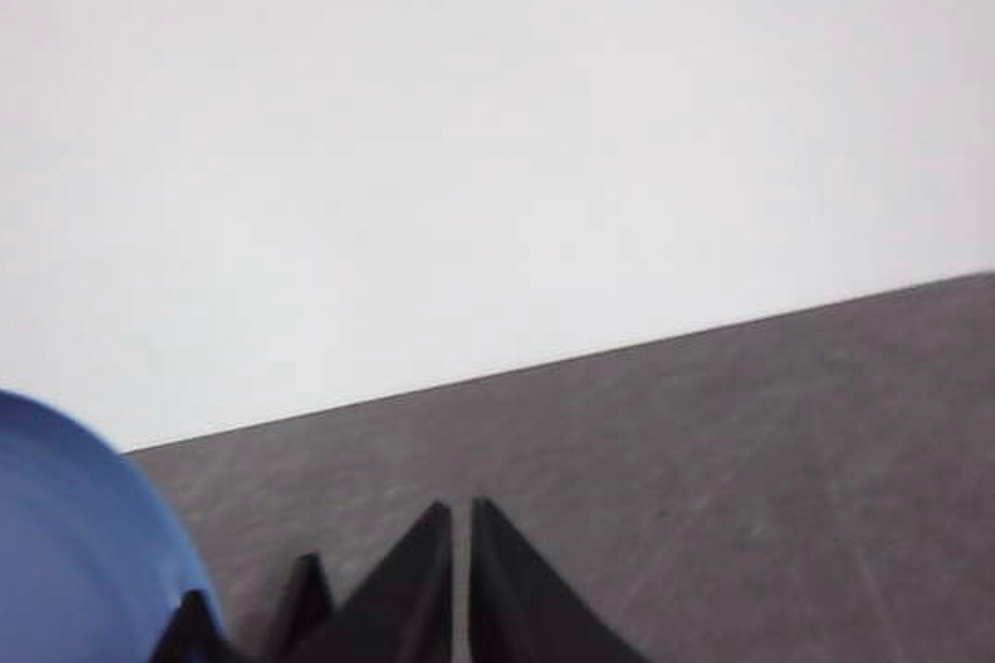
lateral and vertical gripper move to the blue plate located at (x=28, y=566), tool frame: Left by 17.2 centimetres and down by 13.6 centimetres.
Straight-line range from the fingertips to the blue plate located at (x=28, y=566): 27.9 centimetres.
